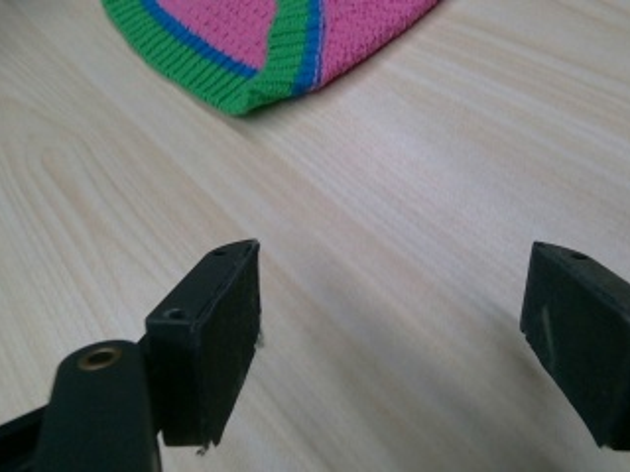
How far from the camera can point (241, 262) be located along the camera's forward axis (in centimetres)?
8.6

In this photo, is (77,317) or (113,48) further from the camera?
(113,48)

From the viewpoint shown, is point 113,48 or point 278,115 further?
point 113,48

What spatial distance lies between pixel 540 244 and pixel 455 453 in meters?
0.056

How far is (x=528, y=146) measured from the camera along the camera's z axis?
131mm

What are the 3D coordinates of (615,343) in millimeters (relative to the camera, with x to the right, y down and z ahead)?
(46, 17, 62)

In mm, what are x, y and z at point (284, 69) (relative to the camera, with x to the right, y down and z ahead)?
(-11, -64, 165)

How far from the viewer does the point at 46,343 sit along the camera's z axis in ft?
0.496

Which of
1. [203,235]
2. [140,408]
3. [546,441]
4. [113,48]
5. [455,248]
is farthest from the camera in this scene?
[113,48]

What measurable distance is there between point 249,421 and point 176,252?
0.206 ft

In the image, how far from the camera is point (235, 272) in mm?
82

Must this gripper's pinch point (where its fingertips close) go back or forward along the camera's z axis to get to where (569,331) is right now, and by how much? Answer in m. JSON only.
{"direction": "back", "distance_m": 0.038}

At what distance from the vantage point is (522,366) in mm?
106

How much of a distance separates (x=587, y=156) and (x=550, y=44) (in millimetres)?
48

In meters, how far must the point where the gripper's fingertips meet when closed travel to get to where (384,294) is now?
0.017

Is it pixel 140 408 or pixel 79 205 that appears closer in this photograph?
pixel 140 408

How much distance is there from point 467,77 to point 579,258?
9.2 cm

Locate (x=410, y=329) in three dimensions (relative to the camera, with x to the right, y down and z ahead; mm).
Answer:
(27, 26, 118)

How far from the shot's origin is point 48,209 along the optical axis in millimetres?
178

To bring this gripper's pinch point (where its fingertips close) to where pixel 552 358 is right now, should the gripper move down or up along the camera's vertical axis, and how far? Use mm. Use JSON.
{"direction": "down", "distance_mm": 18}

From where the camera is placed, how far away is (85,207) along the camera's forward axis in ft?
0.566

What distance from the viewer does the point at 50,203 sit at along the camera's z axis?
0.179 metres

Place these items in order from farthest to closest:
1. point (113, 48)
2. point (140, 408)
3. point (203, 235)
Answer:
point (113, 48), point (203, 235), point (140, 408)

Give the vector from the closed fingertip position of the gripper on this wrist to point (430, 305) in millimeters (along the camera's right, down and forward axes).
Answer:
(15, 13, 8)

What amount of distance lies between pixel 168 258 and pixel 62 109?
105mm

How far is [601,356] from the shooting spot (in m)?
0.065
